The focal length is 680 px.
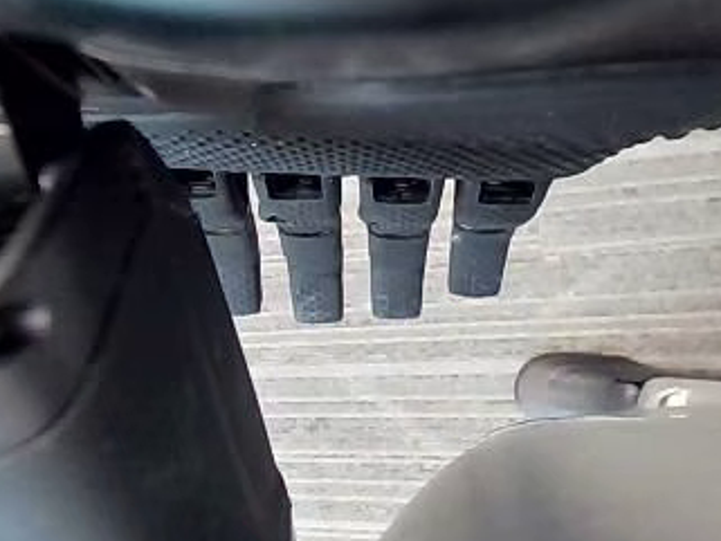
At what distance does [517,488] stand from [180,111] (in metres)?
0.064

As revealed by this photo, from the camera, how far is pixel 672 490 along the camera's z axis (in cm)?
8.7

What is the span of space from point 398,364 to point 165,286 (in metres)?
0.692

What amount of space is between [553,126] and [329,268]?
0.102 metres

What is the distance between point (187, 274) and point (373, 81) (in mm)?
25

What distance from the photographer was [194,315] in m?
0.065

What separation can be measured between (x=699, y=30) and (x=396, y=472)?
747 mm

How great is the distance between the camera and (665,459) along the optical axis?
0.308 ft

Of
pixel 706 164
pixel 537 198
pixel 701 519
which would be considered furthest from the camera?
pixel 706 164

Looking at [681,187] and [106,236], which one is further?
[681,187]

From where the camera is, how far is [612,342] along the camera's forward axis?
2.135ft

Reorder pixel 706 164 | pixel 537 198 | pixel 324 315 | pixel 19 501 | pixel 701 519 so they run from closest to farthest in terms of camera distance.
pixel 19 501 → pixel 701 519 → pixel 537 198 → pixel 324 315 → pixel 706 164

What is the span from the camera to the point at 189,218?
68 millimetres

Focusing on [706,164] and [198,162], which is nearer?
[198,162]

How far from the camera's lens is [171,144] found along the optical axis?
0.081 metres

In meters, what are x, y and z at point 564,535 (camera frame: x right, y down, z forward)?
(0.024, 0.031, 0.081)

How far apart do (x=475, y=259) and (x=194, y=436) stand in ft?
0.388

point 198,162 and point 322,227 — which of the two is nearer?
point 198,162

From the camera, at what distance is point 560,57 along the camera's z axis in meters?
0.058

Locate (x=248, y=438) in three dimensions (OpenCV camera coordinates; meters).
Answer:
(-0.012, 0.017, 0.073)

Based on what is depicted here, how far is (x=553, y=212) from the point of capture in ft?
2.149

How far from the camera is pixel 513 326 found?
0.686 metres

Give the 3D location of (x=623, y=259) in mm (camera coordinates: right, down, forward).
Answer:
(249, -11, 635)
